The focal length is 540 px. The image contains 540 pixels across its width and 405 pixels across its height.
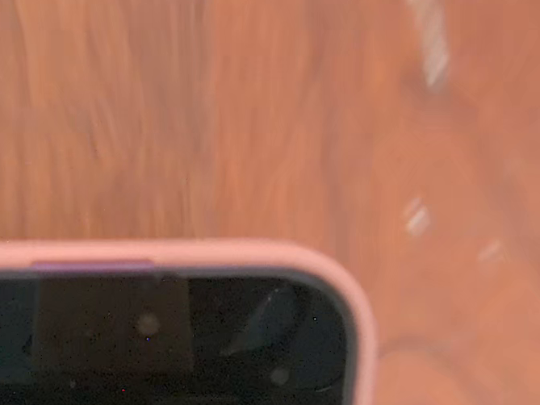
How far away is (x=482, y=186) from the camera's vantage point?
0.135m

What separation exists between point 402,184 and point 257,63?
39mm

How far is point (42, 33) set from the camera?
10.8cm

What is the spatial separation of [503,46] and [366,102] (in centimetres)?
2.9

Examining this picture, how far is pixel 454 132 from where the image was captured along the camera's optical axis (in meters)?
0.133

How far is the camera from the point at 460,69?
0.439 ft

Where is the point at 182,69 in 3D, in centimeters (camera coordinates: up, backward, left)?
(2.5, -11.6, 1.9)

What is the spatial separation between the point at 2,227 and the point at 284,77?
65 mm

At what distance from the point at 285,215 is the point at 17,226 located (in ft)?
0.185

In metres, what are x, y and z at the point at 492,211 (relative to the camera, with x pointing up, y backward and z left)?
(-0.004, -0.135, -0.044)

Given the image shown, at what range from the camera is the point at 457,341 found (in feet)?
0.434

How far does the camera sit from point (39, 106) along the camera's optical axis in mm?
107

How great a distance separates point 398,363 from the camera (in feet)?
0.420

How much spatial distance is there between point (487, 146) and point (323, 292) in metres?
0.074

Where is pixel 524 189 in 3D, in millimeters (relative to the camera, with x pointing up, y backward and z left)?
(0, -137, -50)

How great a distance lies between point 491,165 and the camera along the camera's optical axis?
5.33 inches

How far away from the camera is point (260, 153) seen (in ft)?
0.396
